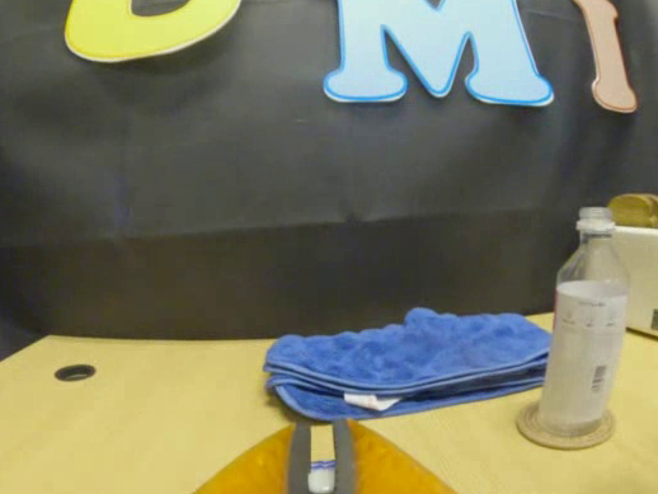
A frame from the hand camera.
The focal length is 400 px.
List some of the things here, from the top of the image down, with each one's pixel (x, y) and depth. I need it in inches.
- clear plastic bottle: [592, 287]; 9.7 in
- blue towel: [431, 360]; 16.3 in

